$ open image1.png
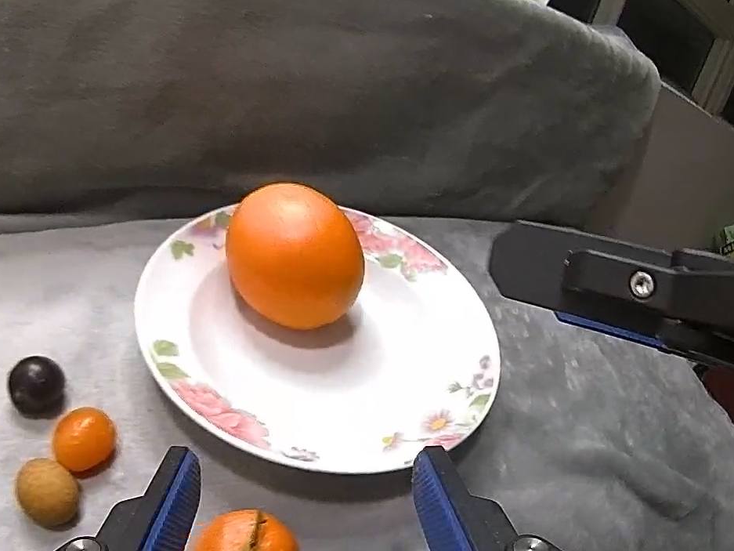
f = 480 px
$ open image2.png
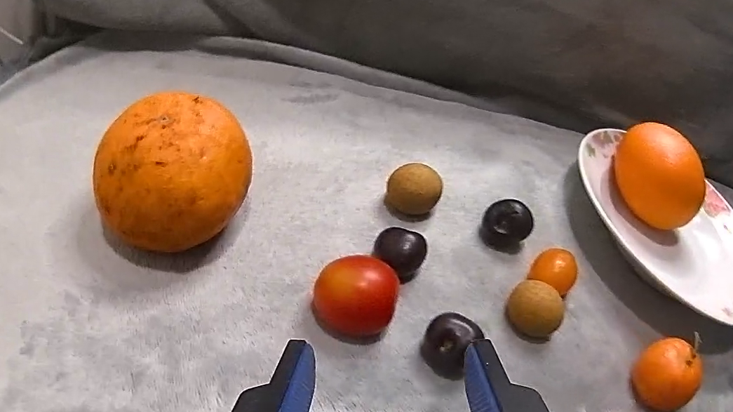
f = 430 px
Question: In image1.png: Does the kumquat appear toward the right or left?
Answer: left

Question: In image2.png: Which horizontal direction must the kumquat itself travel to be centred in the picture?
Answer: left

